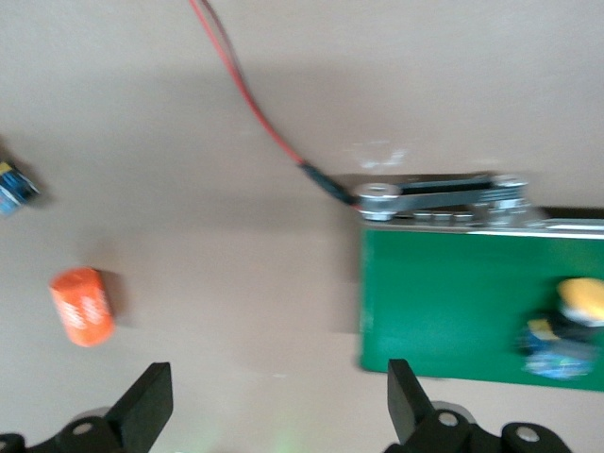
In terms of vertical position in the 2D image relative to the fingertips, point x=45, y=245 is further up.
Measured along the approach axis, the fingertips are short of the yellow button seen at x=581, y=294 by 100 millimeters.
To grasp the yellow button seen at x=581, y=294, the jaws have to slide right.
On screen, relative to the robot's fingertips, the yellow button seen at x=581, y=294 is higher.
